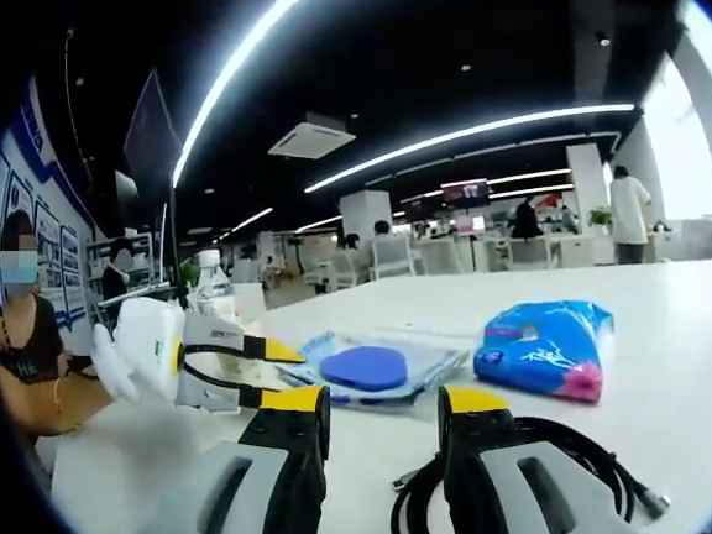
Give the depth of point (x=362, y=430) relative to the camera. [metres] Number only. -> 0.190
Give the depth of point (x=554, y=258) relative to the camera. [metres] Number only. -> 2.155
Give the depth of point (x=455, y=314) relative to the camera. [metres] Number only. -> 0.474
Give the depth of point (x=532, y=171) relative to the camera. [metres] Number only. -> 4.016
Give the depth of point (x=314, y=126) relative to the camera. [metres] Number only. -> 2.934
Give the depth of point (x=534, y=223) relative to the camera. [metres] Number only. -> 2.221
